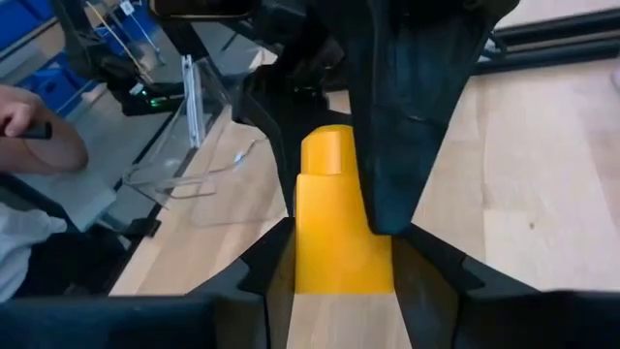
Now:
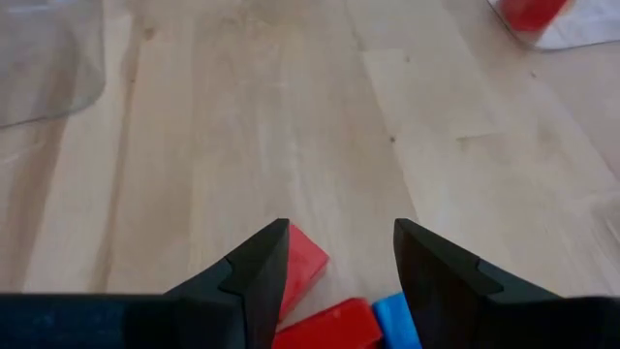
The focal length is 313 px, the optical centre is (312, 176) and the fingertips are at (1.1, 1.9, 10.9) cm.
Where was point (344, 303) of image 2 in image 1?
out of view
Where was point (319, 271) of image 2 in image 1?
out of view
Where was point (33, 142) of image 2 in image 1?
[244, 236]
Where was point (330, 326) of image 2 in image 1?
out of view
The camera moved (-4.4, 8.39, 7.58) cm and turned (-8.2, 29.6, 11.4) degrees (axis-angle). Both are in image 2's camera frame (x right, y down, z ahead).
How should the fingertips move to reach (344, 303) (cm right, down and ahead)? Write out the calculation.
Match in image 1: out of view, so can't triangulate
Estimated depth: about 14.4 cm
Right of the camera = (x - centre x) * depth / focal length = (344 - 312) * 14.4 / 313 = 1.5 cm
Down from the camera = (y - centre y) * depth / focal length = (303 - 176) * 14.4 / 313 = 5.8 cm
Offset = (right, down, depth) - fingertips = (1.5, 5.8, 14.4) - (1.1, 1.9, 10.9) = (0.4, 3.9, 3.5) cm
Between the fingers? no
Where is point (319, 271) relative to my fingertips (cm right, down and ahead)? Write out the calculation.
Match in image 1: out of view, so can't triangulate
Estimated depth: about 15.6 cm
Right of the camera = (x - centre x) * depth / focal length = (319 - 312) * 15.6 / 313 = 0.3 cm
Down from the camera = (y - centre y) * depth / focal length = (271 - 176) * 15.6 / 313 = 4.7 cm
Offset = (right, down, depth) - fingertips = (0.3, 4.7, 15.6) - (1.1, 1.9, 10.9) = (-0.8, 2.8, 4.7) cm
Between the fingers? no
